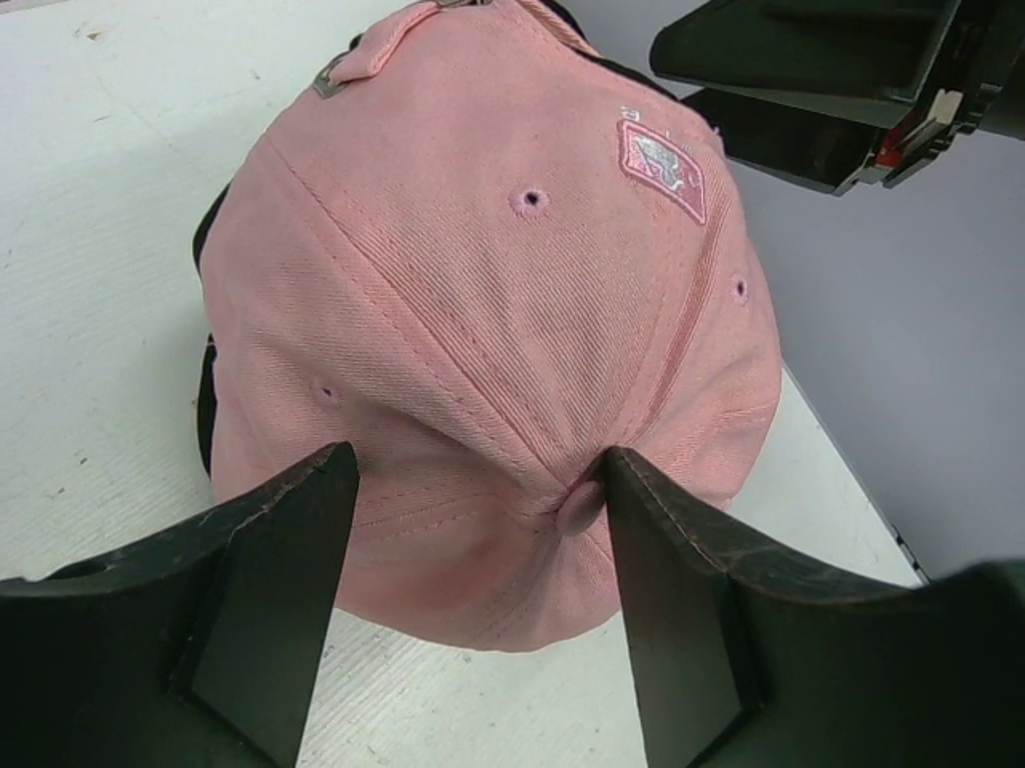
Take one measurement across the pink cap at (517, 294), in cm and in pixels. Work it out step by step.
Real size ≈ 12.6 cm
Endpoints: (361, 472), (683, 107)
Apparent size = √((683 − 361)² + (472 − 107)²) = 487 px
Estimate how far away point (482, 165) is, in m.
0.141
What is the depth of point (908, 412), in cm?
52.8
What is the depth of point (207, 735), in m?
0.080
